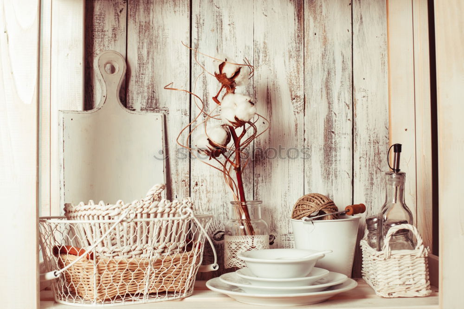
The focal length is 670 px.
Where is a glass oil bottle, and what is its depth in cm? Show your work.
Location: (394, 202)
Edge pixels: (395, 247), (397, 144)
Size in the image = sqrt((397 - 395)^2 + (247 - 144)^2) = 103 px
True size: about 18.9 cm
Distance from the camera = focal length * true size / size in the image = 670 * 18.9 / 103 = 122.9 cm
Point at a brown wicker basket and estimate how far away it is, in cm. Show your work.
Location: (130, 274)
Edge pixels: (66, 279), (196, 270)
Size in the image = sqrt((196 - 66)^2 + (279 - 270)^2) = 130 px
True size: about 21.6 cm
Distance from the camera = focal length * true size / size in the image = 670 * 21.6 / 130 = 111.3 cm
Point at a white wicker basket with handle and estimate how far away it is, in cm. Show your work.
Location: (132, 230)
Edge pixels: (68, 219), (187, 226)
Size in the image = sqrt((187 - 68)^2 + (226 - 219)^2) = 119 px
True size: about 19.7 cm
Distance from the camera = focal length * true size / size in the image = 670 * 19.7 / 119 = 110.9 cm
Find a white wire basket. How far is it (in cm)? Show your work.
Location: (124, 252)
Edge pixels: (44, 259), (211, 243)
Size in the image = sqrt((211 - 44)^2 + (259 - 243)^2) = 168 px
True size: about 27.9 cm
Distance from the camera = focal length * true size / size in the image = 670 * 27.9 / 168 = 111.3 cm
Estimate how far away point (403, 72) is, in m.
1.375
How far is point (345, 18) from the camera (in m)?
1.397
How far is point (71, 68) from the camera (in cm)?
135.3
